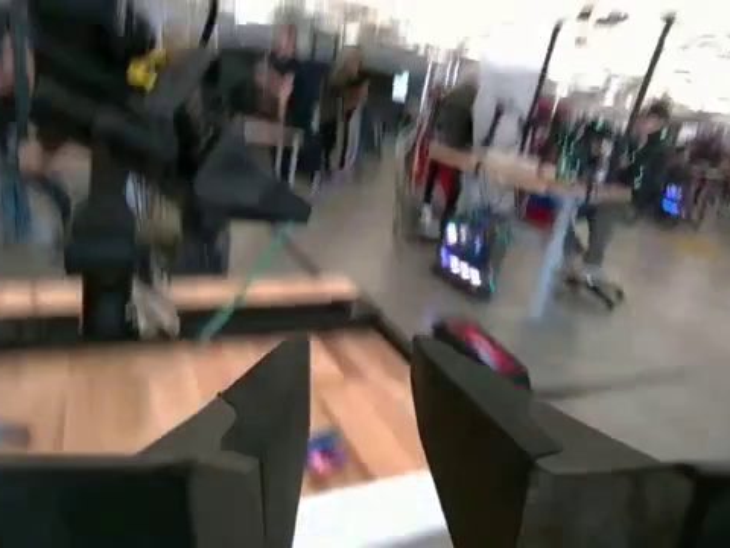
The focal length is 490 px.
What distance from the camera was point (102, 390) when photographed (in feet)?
1.597

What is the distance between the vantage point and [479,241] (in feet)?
11.703

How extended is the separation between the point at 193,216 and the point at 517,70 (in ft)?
12.174

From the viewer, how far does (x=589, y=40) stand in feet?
12.689

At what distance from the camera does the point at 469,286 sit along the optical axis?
363.7 cm

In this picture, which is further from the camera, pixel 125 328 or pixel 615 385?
pixel 615 385

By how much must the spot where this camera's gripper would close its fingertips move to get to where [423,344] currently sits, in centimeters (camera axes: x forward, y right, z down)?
(-0.9, 1.2, -0.4)

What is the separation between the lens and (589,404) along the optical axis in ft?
8.432

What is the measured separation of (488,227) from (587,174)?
0.688 m

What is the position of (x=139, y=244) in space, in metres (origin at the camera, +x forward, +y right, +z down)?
(0.529, -0.252, -0.033)

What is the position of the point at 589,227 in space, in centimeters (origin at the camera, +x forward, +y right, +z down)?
(361.6, 155.5, -32.4)

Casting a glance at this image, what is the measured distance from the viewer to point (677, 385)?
9.638ft

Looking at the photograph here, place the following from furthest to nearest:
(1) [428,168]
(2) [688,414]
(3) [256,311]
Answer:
(1) [428,168]
(2) [688,414]
(3) [256,311]

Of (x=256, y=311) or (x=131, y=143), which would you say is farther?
(x=256, y=311)

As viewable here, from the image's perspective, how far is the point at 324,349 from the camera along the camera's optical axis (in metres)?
0.655

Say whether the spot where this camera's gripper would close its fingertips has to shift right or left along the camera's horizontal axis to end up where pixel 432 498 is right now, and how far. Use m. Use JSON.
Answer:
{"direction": "right", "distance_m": 0.055}

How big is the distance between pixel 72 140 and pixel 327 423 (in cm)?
35.5

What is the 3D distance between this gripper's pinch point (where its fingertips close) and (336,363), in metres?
0.529

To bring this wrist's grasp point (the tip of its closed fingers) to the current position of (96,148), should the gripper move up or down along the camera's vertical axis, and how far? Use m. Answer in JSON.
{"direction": "up", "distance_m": 0.103}

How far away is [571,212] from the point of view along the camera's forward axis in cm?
320.8

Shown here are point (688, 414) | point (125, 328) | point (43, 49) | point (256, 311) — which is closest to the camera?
point (43, 49)

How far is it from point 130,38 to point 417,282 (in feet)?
11.182

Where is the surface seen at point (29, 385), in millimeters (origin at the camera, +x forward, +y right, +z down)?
(470, -342, 114)

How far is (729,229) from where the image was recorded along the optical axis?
17.012 feet

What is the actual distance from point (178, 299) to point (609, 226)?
3.494 metres

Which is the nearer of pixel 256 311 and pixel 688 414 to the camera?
pixel 256 311

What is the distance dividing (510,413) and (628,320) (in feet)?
13.530
